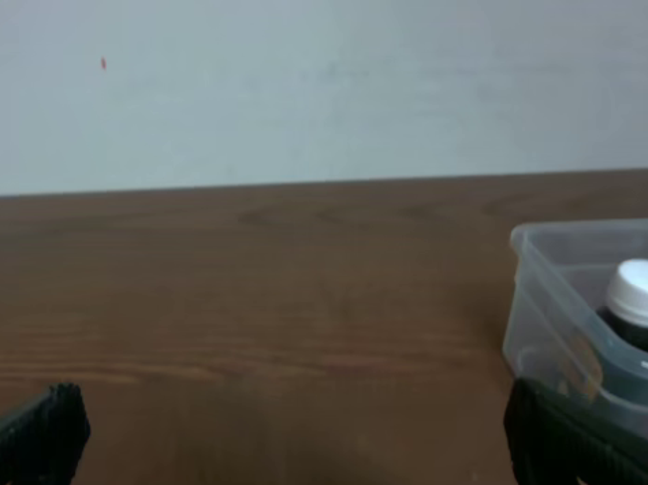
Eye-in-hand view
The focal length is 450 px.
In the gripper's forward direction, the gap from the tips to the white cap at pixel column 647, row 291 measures 4.2 in.
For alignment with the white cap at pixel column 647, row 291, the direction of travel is right.
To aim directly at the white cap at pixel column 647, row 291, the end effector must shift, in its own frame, down.
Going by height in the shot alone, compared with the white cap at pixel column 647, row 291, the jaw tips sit lower.
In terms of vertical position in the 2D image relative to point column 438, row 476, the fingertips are further up.
